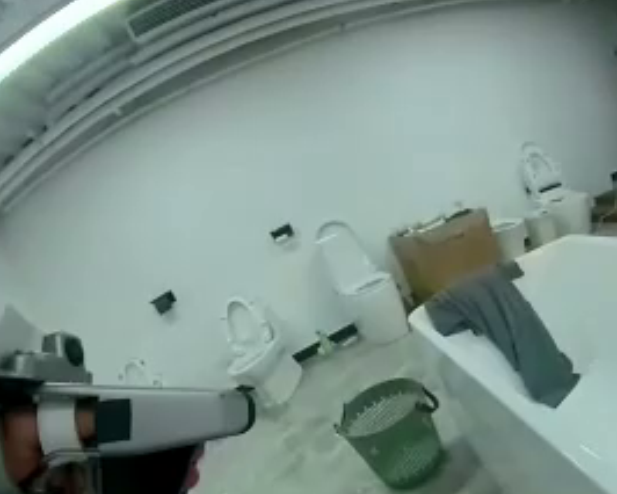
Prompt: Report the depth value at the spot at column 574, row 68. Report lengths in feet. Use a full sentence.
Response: Looking through the camera, the spot at column 574, row 68 is about 10.3ft away.

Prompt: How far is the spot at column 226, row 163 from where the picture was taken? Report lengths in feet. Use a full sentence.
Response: The distance from the camera to the spot at column 226, row 163 is 10.1ft.

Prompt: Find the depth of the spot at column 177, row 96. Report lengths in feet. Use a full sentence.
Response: From the viewpoint of this photo, the spot at column 177, row 96 is 10.1ft away.

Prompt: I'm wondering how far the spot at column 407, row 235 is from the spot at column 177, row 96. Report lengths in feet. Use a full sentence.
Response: Measured in 3D, the distance from the spot at column 177, row 96 to the spot at column 407, row 235 is 7.2ft.

